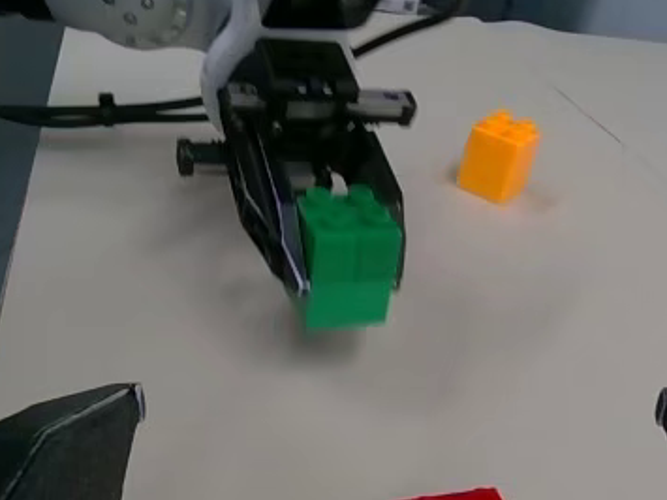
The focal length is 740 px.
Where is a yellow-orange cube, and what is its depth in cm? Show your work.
Position in the image: (500, 155)
Endpoints: (484, 200), (510, 116)
Apparent size = √((510 - 484)² + (200 - 116)²) = 88 px
Real size ≈ 5.0 cm
Distance = focal length · real size / apparent size = 740 · 5.0 / 88 = 42.0 cm
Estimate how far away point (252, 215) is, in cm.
27.0
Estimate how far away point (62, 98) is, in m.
0.42
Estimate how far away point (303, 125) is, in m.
0.28
